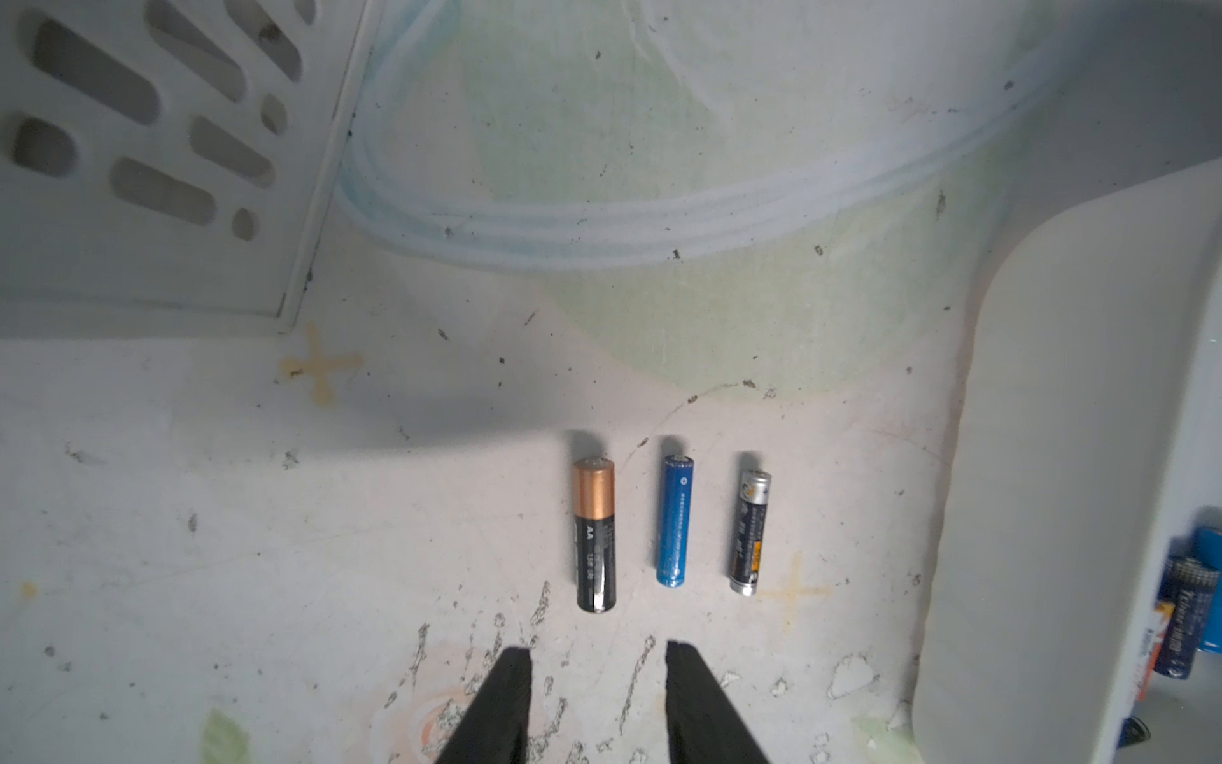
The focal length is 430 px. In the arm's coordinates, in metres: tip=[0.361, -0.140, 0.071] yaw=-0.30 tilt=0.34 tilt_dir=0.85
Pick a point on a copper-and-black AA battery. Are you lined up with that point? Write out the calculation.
Copper-and-black AA battery: pixel (592, 470)
Where the gripper would land: (578, 541)
Offset right in the picture ≈ 0.004 m
Offset up in the picture ≈ 0.023 m
Picture right, in the arm's axes = (cos(yaw), sin(yaw)) = (cos(-0.30), sin(-0.30)) = (0.955, -0.296)
Picture up, in the arm's axes = (-sin(yaw), cos(yaw)) = (0.296, 0.955)
Move = offset right * picture right + offset up * picture up = 0.004 * (0.955, -0.296) + 0.023 * (0.296, 0.955) = (0.011, 0.021) m
Target = tip + move = (0.361, -0.140) + (0.011, 0.021) = (0.372, -0.119) m
Length of the move = sqrt(0.011^2 + 0.021^2) = 0.024 m
Lined up (within 0.02 m)? 0.024 >= 0.02, so no
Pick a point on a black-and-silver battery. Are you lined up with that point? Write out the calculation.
Black-and-silver battery: pixel (757, 481)
Where the gripper would land: (578, 541)
Offset right in the picture ≈ 0.063 m
Offset up in the picture ≈ 0.016 m
Picture right, in the arm's axes = (cos(yaw), sin(yaw)) = (cos(-0.30), sin(-0.30)) = (0.955, -0.296)
Picture up, in the arm's axes = (-sin(yaw), cos(yaw)) = (0.296, 0.955)
Move = offset right * picture right + offset up * picture up = 0.063 * (0.955, -0.296) + 0.016 * (0.296, 0.955) = (0.065, -0.003) m
Target = tip + move = (0.361, -0.140) + (0.065, -0.003) = (0.426, -0.143) m
Length of the move = sqrt(0.065^2 + (-0.003)^2) = 0.065 m
Lined up (within 0.02 m)? 0.065 >= 0.02, so no
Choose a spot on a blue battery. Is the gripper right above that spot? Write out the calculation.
Blue battery: pixel (676, 465)
Where the gripper would land: (578, 541)
Offset right in the picture ≈ 0.034 m
Offset up in the picture ≈ 0.022 m
Picture right, in the arm's axes = (cos(yaw), sin(yaw)) = (cos(-0.30), sin(-0.30)) = (0.955, -0.296)
Picture up, in the arm's axes = (-sin(yaw), cos(yaw)) = (0.296, 0.955)
Move = offset right * picture right + offset up * picture up = 0.034 * (0.955, -0.296) + 0.022 * (0.296, 0.955) = (0.039, 0.011) m
Target = tip + move = (0.361, -0.140) + (0.039, 0.011) = (0.400, -0.129) m
Length of the move = sqrt(0.039^2 + 0.011^2) = 0.041 m
Lined up (within 0.02 m)? 0.041 >= 0.02, so no
